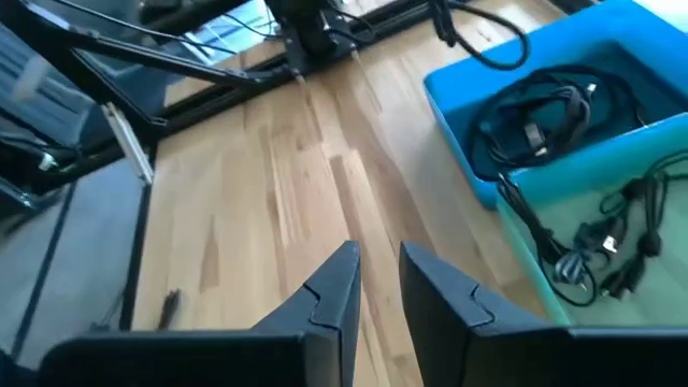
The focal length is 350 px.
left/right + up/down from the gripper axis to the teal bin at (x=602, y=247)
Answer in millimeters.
The gripper should go 225 millimeters right and 104 millimeters down.
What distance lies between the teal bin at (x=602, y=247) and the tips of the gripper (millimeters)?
Around 311 millimeters, I'd say.
